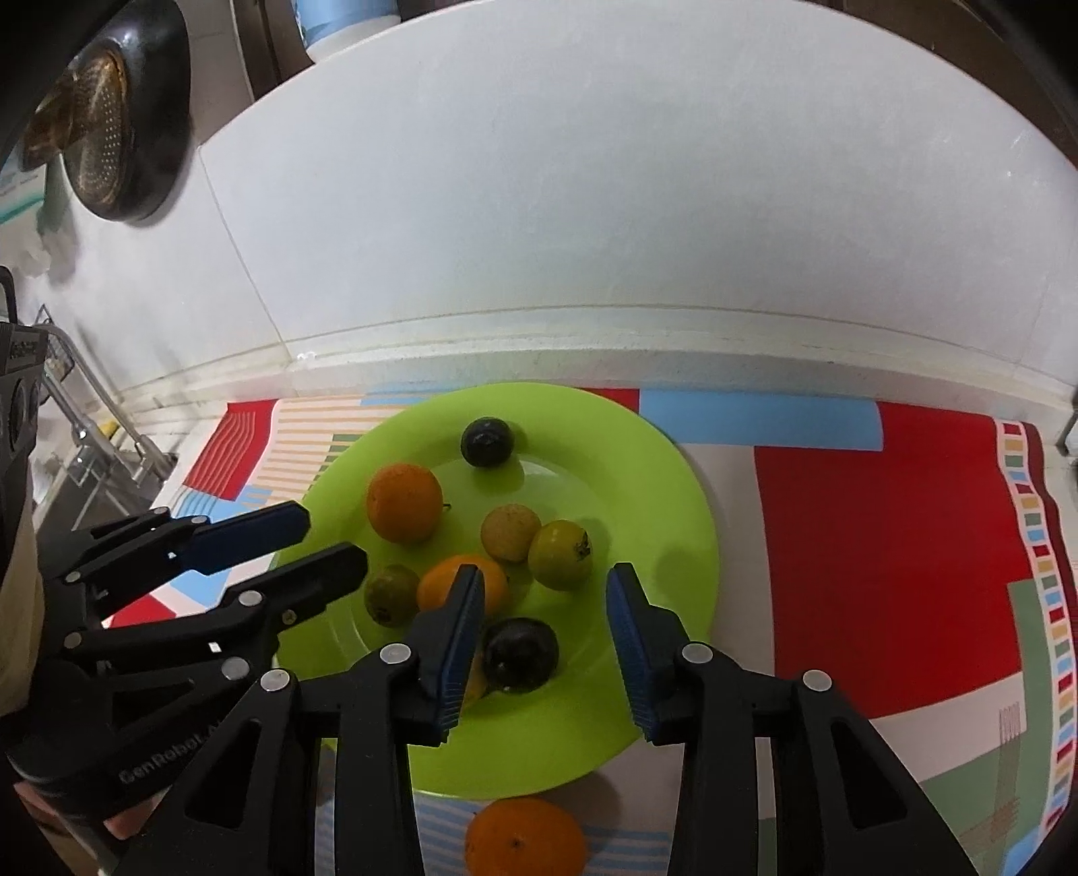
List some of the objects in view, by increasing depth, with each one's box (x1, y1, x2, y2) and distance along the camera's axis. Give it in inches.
dark purple fruit: [482, 617, 559, 693], 5.1 in
light brown round fruit: [462, 653, 488, 710], 5.3 in
orange fruit: [416, 555, 508, 617], 6.2 in
green fruit: [362, 565, 420, 627], 6.3 in
green fruit: [528, 520, 592, 590], 6.4 in
light brown round fruit: [480, 504, 542, 563], 6.9 in
orange fruit: [366, 463, 443, 544], 7.2 in
green plate: [278, 383, 718, 799], 8.4 in
dark purple fruit: [461, 418, 514, 468], 8.5 in

